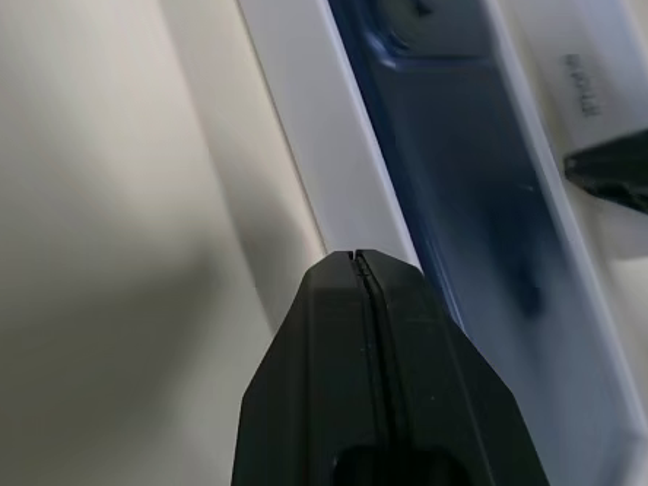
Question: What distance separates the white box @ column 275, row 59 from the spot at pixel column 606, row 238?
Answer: about 200mm

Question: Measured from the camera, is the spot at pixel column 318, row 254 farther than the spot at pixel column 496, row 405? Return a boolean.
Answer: true

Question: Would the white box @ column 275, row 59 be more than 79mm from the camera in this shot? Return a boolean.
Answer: true

